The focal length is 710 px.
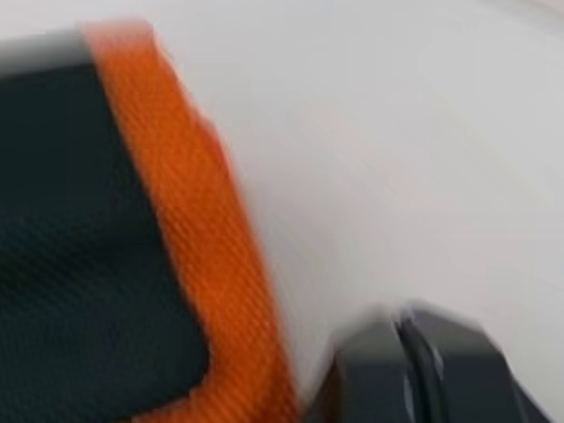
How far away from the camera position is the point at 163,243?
0.324ft

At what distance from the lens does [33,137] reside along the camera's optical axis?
0.11 m

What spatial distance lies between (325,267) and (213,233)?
18 millimetres

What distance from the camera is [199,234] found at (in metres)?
0.10

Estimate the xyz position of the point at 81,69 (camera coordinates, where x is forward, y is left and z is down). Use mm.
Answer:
(114, 30, -21)

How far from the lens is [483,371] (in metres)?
0.07

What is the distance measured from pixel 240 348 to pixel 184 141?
1.32 inches

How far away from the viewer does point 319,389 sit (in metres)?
0.07

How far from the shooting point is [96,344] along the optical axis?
0.09 metres

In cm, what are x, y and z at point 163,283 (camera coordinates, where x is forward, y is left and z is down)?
(9.6, 1.6, 1.0)

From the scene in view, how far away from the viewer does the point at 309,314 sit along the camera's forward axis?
10.1cm

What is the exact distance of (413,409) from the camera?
0.212 feet

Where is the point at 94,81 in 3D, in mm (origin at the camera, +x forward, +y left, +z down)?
(113, 28, -19)

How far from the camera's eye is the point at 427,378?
0.07 m
